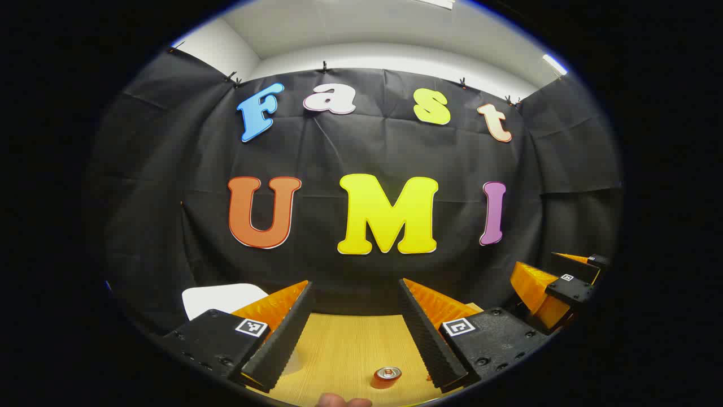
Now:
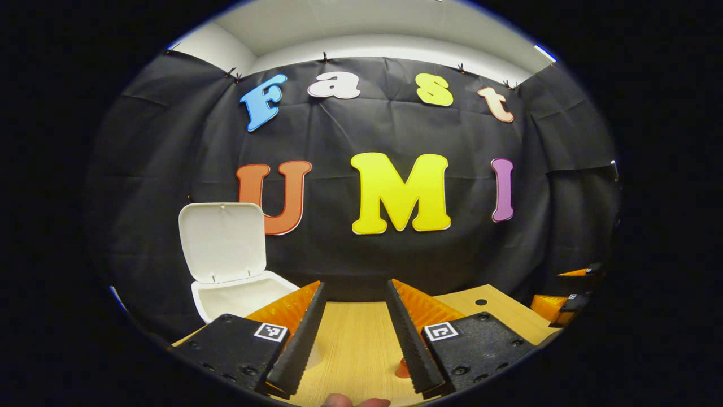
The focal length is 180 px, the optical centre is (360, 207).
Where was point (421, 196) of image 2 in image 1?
[407, 219]
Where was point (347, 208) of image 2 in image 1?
[333, 228]
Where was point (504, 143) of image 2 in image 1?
[499, 164]
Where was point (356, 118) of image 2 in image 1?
[349, 136]
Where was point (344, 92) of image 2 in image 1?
[339, 107]
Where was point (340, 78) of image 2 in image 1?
[337, 91]
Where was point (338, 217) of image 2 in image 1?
[324, 236]
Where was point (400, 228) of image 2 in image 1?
[384, 250]
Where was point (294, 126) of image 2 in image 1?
[286, 140]
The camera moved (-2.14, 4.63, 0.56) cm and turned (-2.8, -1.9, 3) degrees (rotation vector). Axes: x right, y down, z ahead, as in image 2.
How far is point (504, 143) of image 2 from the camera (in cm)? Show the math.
Same point in image 1: (499, 164)
Lens distortion: too large to triangulate
Estimated depth ~ 56.6 cm
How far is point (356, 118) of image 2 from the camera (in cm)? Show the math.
Same point in image 1: (349, 136)
Lens distortion: too large to triangulate
Estimated depth ~ 57.4 cm
